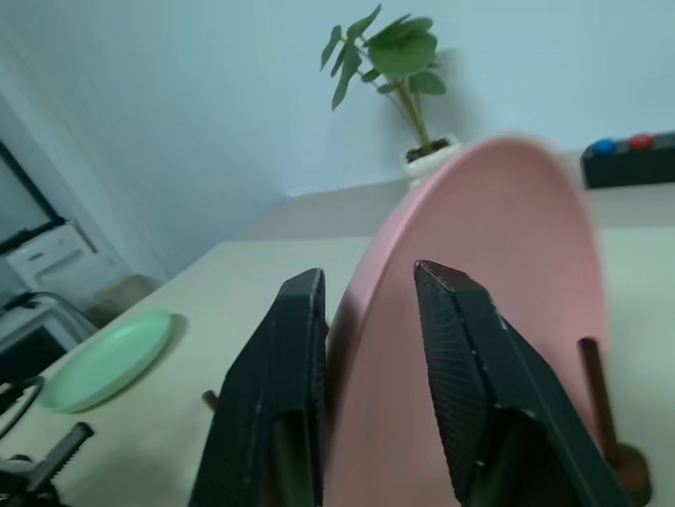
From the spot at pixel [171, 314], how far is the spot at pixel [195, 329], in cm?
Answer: 12.1 centimeters.
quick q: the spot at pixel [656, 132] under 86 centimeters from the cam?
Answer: Yep.
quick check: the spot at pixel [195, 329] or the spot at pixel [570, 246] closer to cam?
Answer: The spot at pixel [570, 246].
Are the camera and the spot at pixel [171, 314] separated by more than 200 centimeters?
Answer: Nope.
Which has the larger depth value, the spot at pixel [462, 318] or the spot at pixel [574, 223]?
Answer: The spot at pixel [574, 223].
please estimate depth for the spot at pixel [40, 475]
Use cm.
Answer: 25.5 centimeters.
